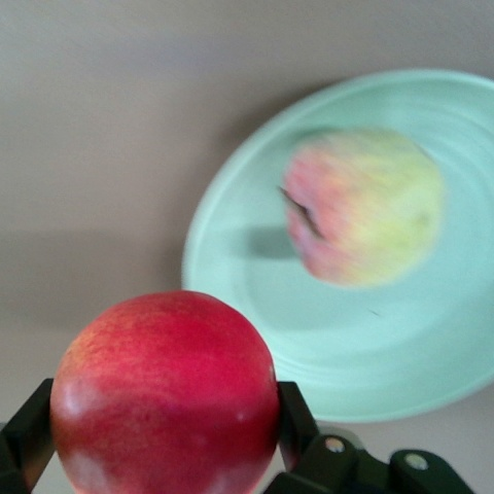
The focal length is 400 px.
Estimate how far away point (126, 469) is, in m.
0.11
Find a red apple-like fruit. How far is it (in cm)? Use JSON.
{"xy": [167, 403], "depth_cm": 11.4}
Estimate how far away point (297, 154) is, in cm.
19.6
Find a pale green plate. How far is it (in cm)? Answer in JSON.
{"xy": [401, 349], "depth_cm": 27.3}
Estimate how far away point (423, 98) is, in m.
0.20
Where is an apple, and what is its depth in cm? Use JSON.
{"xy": [363, 189], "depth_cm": 16.6}
